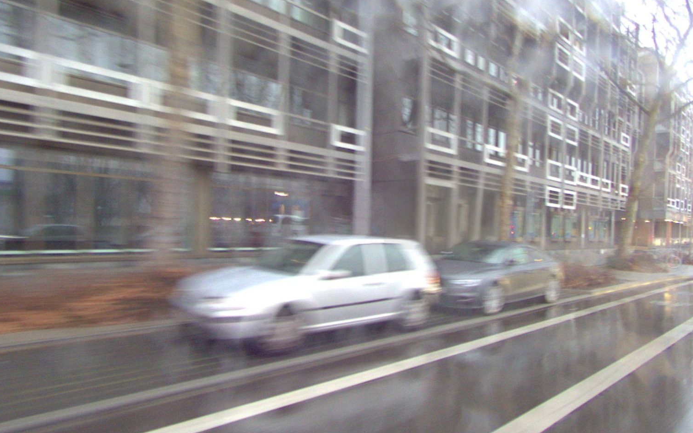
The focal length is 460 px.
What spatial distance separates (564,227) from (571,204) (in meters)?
3.33

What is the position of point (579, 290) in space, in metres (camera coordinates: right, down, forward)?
(6.45, 1.99, 13.19)

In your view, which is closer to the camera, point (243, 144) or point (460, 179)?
point (243, 144)

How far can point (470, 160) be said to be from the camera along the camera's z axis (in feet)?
68.8

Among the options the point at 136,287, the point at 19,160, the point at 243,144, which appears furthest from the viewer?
the point at 243,144

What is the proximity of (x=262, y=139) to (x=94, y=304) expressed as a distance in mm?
10084

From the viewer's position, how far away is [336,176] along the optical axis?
1988 centimetres

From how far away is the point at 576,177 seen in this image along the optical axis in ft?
110

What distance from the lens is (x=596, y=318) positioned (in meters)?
8.90

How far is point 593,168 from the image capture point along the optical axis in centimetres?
3642

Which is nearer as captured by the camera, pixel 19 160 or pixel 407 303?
pixel 407 303

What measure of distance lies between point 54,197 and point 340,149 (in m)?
15.9

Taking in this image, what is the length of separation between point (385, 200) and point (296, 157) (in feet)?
13.3

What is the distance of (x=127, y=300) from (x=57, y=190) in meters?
20.6

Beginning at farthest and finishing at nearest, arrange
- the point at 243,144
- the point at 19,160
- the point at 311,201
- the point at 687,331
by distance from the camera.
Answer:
the point at 311,201
the point at 243,144
the point at 19,160
the point at 687,331

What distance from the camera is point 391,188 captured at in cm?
1903

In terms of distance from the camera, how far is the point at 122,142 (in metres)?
13.3

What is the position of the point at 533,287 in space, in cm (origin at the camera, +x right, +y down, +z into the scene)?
(402, 149, 1014)

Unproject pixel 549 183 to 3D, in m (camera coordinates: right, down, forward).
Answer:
(11.69, -1.83, 27.48)

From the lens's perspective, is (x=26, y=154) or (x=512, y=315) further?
(x=26, y=154)

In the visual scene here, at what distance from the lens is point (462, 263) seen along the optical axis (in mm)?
9343

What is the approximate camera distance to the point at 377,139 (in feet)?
64.4

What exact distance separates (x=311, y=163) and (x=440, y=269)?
371 inches
